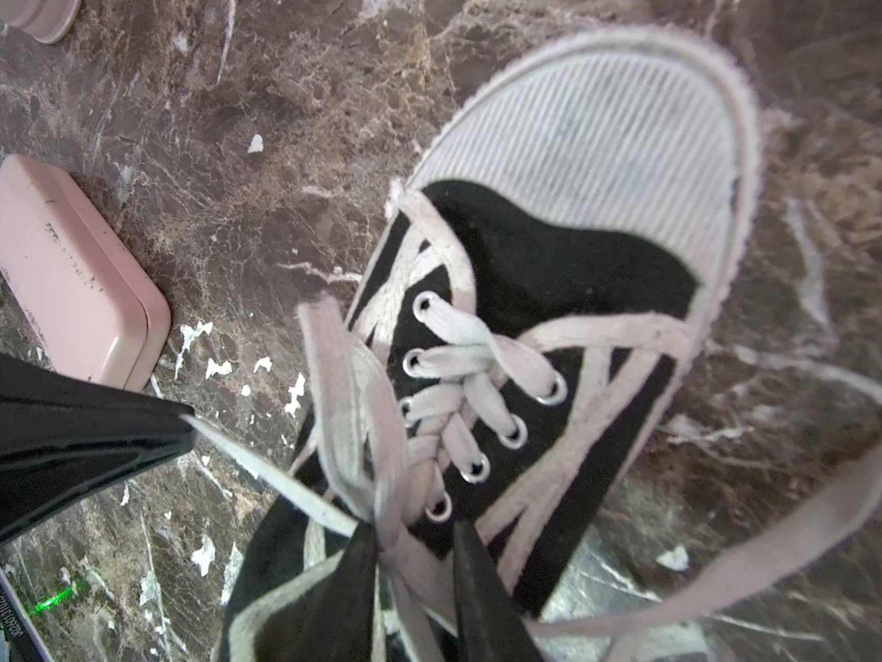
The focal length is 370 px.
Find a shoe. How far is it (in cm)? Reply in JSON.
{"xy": [500, 368], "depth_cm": 9.5}
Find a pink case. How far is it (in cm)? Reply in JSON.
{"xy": [92, 302], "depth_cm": 19.8}
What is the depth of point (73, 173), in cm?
25.8
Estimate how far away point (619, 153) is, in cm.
8.3
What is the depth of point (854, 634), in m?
0.098
